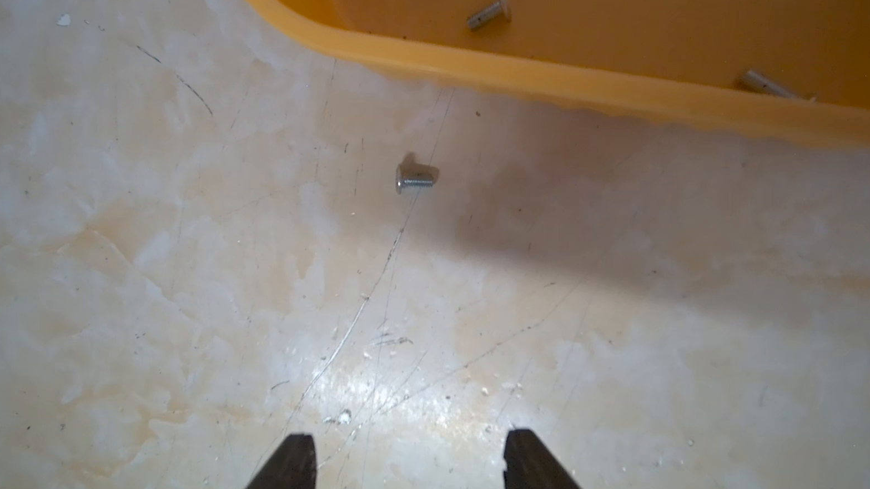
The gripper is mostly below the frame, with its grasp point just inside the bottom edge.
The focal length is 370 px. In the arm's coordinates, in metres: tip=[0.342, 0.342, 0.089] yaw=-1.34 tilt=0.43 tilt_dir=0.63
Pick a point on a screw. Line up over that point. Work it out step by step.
Screw: pixel (496, 10)
Going straight down, the gripper lands at: (434, 358)
Error right in the picture ≈ 0.023 m
Error up in the picture ≈ 0.132 m
Picture right, in the arm's axes = (cos(yaw), sin(yaw)) = (cos(-1.34), sin(-1.34)) = (0.229, -0.973)
Picture up, in the arm's axes = (-sin(yaw), cos(yaw)) = (0.973, 0.229)
Move = error right · picture right + error up · picture up = 0.023 · (0.229, -0.973) + 0.132 · (0.973, 0.229) = (0.134, 0.008) m
New position = tip + move = (0.342, 0.342) + (0.134, 0.008) = (0.476, 0.350) m
Distance to move = √(0.134² + 0.008²) = 0.134 m
Lined up already (within 0.02 m)? 0.134 ≥ 0.02, so no
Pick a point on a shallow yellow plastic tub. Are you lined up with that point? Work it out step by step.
Shallow yellow plastic tub: pixel (640, 26)
Going straight down, the gripper lands at: (434, 358)
Error right in the picture ≈ 0.076 m
Error up in the picture ≈ 0.125 m
Picture right, in the arm's axes = (cos(yaw), sin(yaw)) = (cos(-1.34), sin(-1.34)) = (0.229, -0.973)
Picture up, in the arm's axes = (-sin(yaw), cos(yaw)) = (0.973, 0.229)
Move = error right · picture right + error up · picture up = 0.076 · (0.229, -0.973) + 0.125 · (0.973, 0.229) = (0.139, -0.045) m
New position = tip + move = (0.342, 0.342) + (0.139, -0.045) = (0.481, 0.297) m
Distance to move = √(0.139² + (-0.045)²) = 0.146 m
Lined up (within 0.02 m)? 0.146 ≥ 0.02, so no
